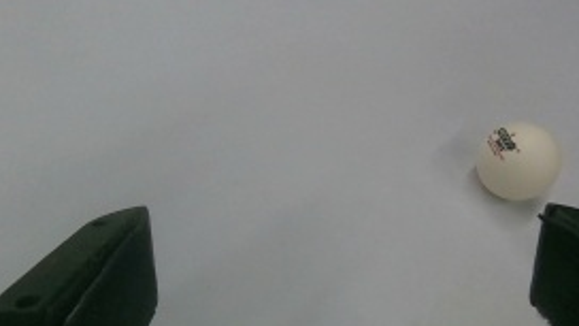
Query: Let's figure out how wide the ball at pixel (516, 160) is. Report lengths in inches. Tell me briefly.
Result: From the image, the width of the ball at pixel (516, 160) is estimated at 1.5in.
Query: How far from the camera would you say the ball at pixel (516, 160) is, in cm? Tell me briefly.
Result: In this image, the depth of the ball at pixel (516, 160) is roughly 22.2cm.
